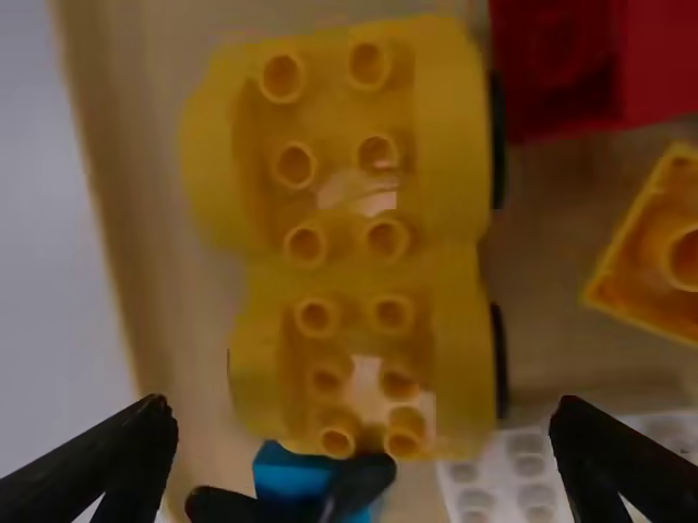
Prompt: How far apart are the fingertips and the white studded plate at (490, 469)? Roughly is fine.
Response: Roughly 5 cm

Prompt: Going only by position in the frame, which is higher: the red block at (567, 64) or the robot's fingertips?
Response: The red block at (567, 64)

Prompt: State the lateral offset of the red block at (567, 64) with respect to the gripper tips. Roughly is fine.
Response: Right 4 cm

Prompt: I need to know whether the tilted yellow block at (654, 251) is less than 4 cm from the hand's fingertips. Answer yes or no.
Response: No

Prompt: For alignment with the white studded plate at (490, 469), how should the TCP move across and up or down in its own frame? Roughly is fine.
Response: Right 4 cm, down 3 cm

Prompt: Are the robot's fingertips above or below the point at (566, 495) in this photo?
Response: Above

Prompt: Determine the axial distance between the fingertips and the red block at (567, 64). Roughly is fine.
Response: Roughly 1 cm

